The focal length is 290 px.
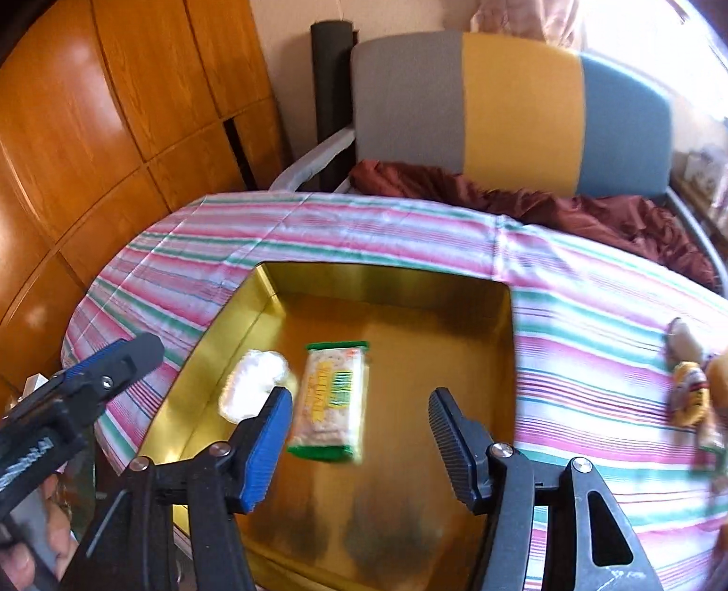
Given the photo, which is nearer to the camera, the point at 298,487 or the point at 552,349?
the point at 298,487

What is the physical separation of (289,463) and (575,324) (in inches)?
12.29

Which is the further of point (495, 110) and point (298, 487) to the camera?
point (495, 110)

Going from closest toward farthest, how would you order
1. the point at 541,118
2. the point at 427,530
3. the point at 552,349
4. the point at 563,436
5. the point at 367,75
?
the point at 427,530 < the point at 563,436 < the point at 552,349 < the point at 541,118 < the point at 367,75

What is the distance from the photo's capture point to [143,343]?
0.100 metres

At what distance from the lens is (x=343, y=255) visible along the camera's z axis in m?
0.375

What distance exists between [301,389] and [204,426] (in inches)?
4.23

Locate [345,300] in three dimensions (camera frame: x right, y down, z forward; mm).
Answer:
(-20, 6, 315)

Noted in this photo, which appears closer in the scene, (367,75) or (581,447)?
(581,447)

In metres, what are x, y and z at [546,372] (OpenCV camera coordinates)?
(0.167, 0.067, 0.220)

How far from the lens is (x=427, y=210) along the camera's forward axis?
0.423 m

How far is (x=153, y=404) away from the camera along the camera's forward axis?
250 mm

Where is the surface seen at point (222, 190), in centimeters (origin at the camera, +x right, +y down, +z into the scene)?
(-54.5, -41.6, 97.6)

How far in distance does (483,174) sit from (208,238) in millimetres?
782

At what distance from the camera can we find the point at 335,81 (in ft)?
2.723

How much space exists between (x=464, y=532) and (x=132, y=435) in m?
0.347

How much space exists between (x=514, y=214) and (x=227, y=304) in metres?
0.420

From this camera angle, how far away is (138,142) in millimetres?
582

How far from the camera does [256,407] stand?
0.729ft

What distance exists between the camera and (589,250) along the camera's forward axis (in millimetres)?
328

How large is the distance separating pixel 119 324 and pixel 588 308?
68.9 centimetres

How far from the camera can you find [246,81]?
2.950ft

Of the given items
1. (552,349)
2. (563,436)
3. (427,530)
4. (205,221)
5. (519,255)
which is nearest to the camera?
(427,530)
